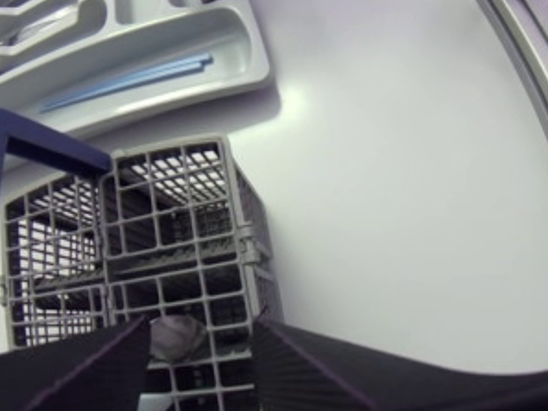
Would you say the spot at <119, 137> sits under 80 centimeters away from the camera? yes
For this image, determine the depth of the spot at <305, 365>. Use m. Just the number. 0.073
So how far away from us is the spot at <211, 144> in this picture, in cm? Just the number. 20.7
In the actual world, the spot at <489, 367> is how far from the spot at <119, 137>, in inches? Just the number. 14.2
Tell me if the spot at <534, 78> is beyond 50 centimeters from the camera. no
